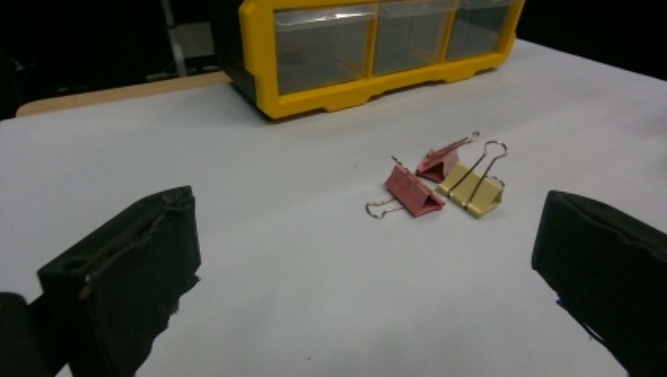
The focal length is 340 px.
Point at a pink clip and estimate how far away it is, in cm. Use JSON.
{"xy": [412, 192], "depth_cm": 25.7}
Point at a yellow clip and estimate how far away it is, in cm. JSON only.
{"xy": [471, 190], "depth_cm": 26.2}
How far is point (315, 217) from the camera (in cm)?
25.5
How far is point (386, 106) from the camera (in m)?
0.404
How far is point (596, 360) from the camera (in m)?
0.182
